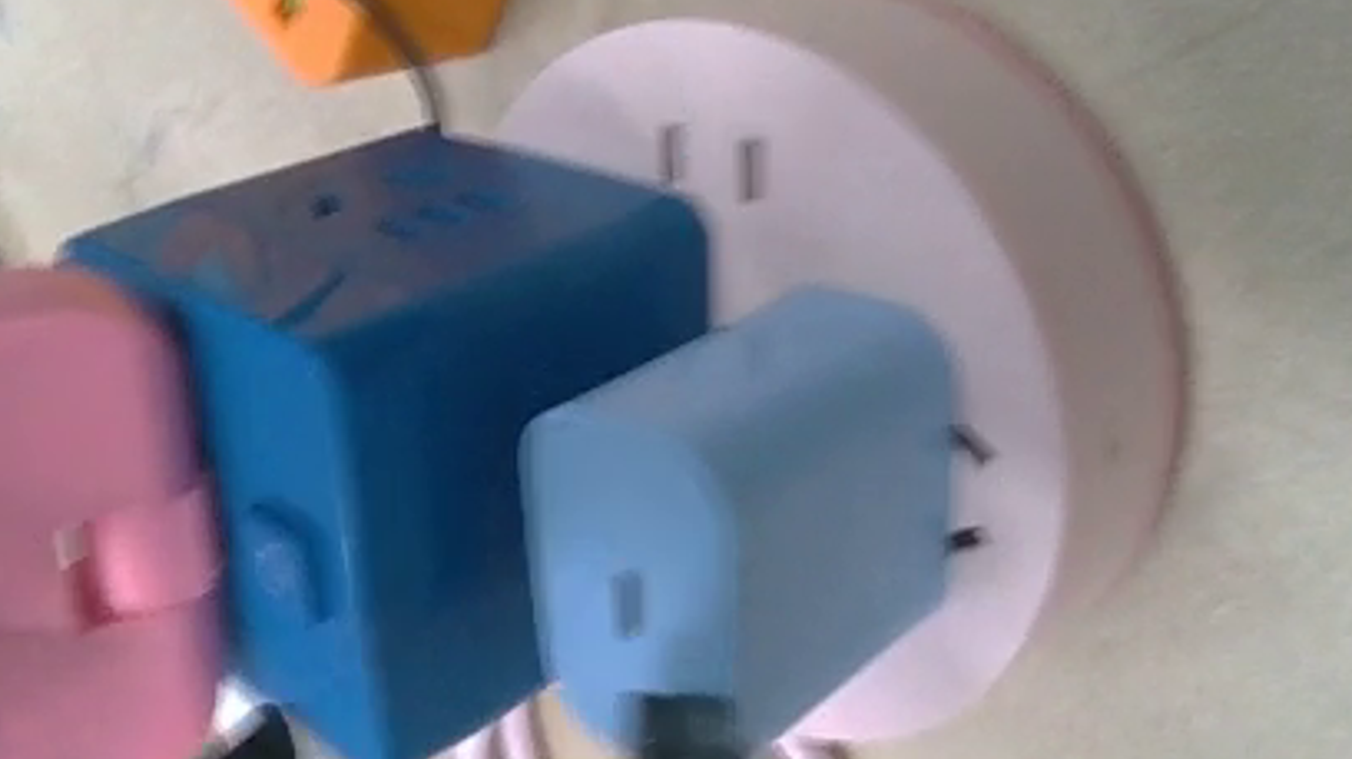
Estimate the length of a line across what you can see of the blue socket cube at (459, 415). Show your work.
Actual span ≈ 6.3 cm
Endpoints: (224, 512), (705, 314)
Apparent span = √((705 - 224)² + (512 - 314)²) = 520 px
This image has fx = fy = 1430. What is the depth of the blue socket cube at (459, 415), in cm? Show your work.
Distance from the camera = focal length × actual span / apparent span = 1430 × 6.3 / 520 = 17.3 cm
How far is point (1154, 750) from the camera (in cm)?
19.5
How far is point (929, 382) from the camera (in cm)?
15.6
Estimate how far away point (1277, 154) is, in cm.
15.4
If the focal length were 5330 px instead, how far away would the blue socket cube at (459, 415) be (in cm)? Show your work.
Distance from the camera = focal length × actual span / apparent span = 5330 × 6.3 / 520 = 64.6 cm
